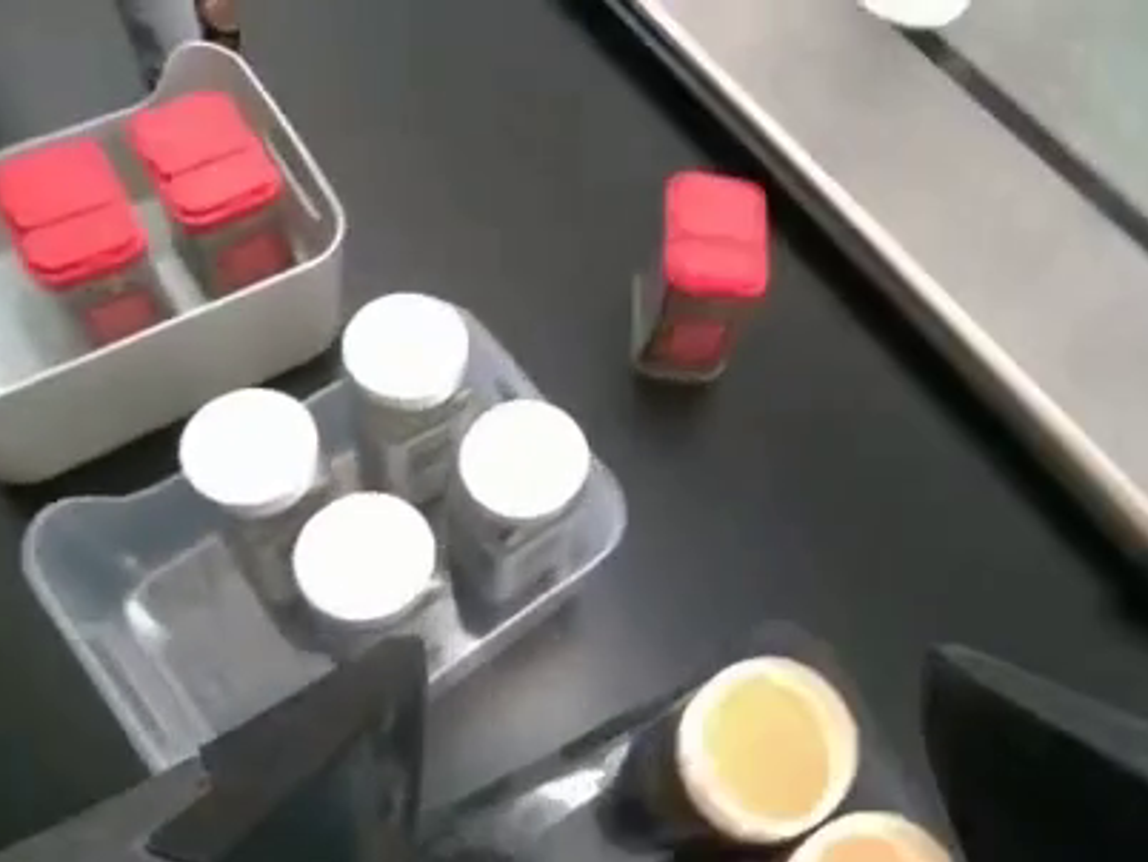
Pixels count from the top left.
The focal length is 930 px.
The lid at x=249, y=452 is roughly 0.048 m across.
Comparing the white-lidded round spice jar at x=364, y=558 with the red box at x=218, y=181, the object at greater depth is the red box.
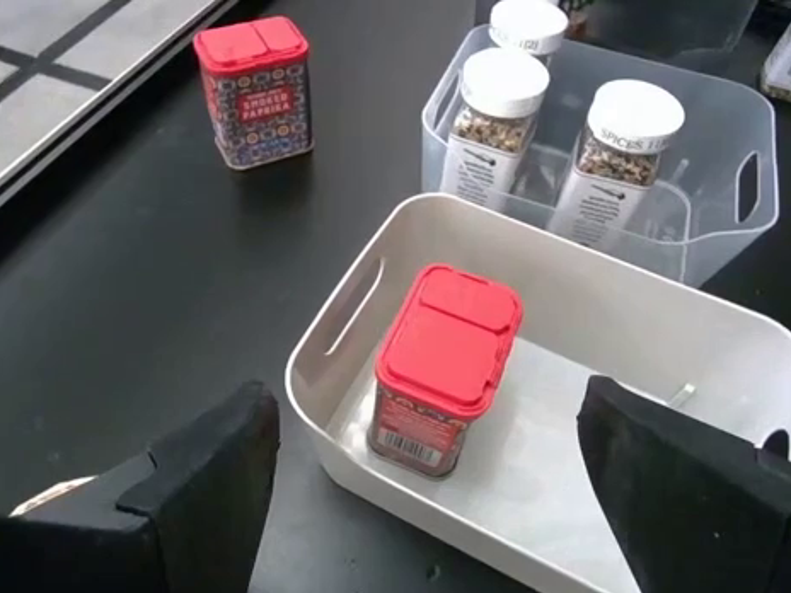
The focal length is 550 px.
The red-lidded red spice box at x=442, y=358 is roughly 0.047 m across.
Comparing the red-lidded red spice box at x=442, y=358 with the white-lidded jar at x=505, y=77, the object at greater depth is the white-lidded jar.
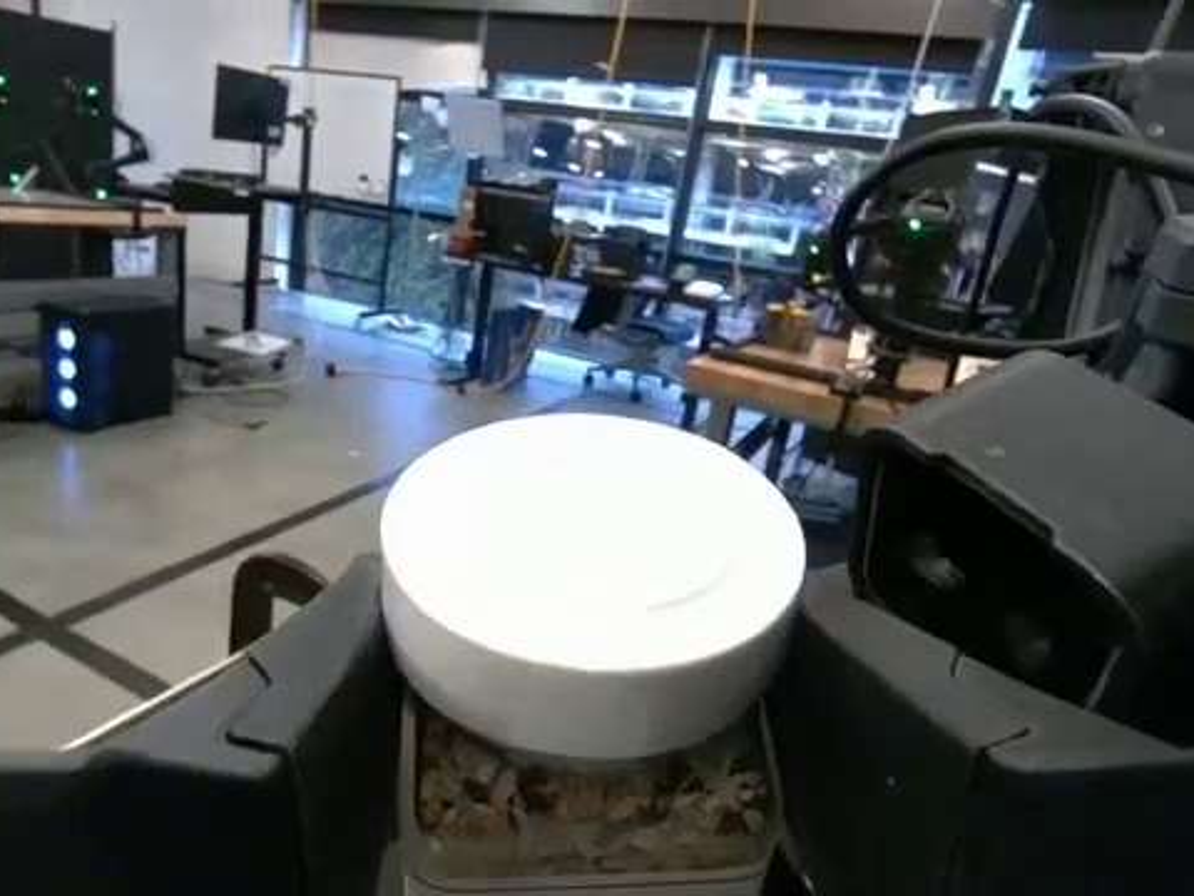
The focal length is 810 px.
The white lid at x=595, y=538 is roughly 0.041 m across.
